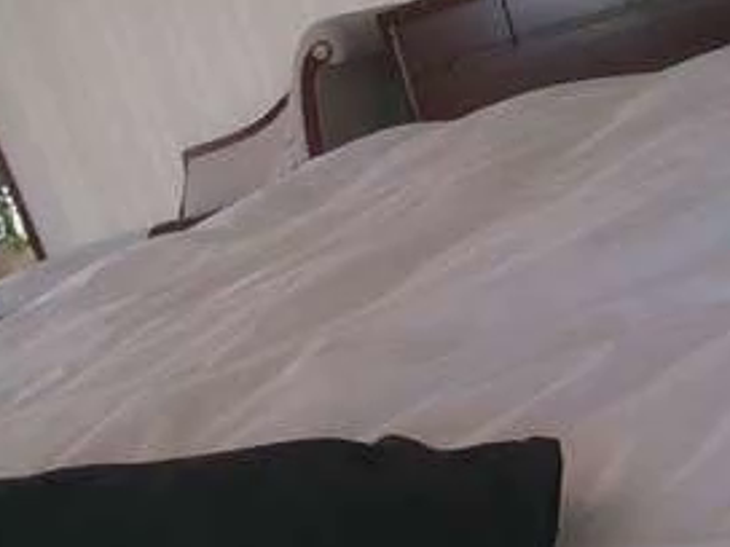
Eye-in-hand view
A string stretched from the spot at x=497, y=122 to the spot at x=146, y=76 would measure 3.105 m.
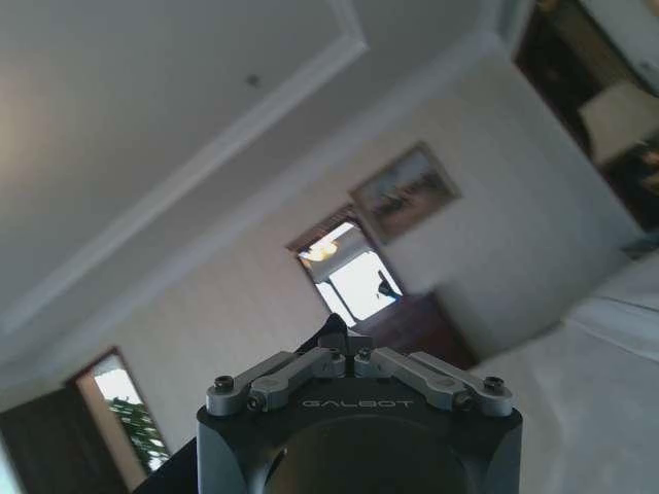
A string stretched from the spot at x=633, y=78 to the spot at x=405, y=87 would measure 1.724 m.
